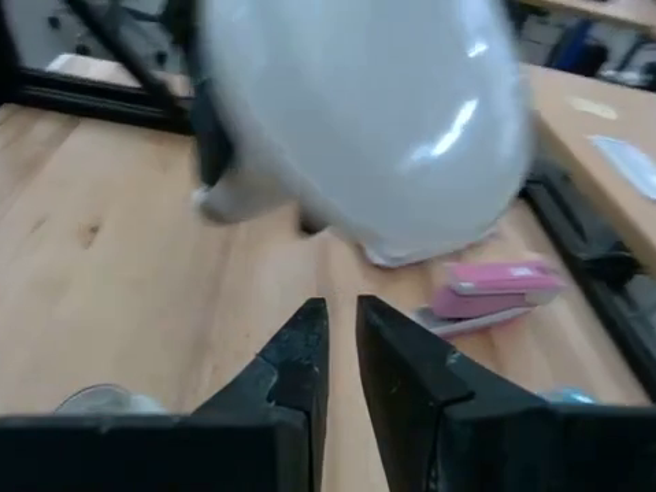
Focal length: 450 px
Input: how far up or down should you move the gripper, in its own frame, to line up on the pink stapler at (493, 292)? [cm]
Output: It's 11 cm down in the gripper's frame.
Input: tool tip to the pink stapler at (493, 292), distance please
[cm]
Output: Around 31 cm, I'd say.
